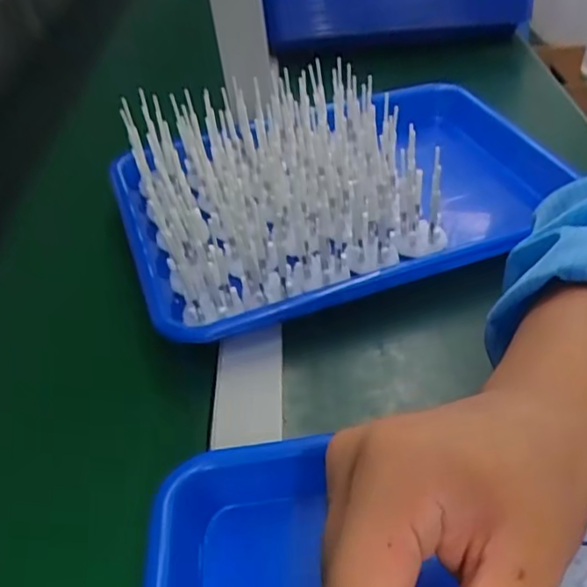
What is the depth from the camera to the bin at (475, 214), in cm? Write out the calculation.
Edge pixels: (144, 299), (575, 173)
Real size parallel to the image plane ≈ 33.6 cm
Size in the image = sqrt((575 - 144)^2 + (299 - 173)^2) = 449 px
Focal length ≈ 590 px
Depth = focal length * real size / size in the image = 590 * 33.6 / 449 = 44.2 cm
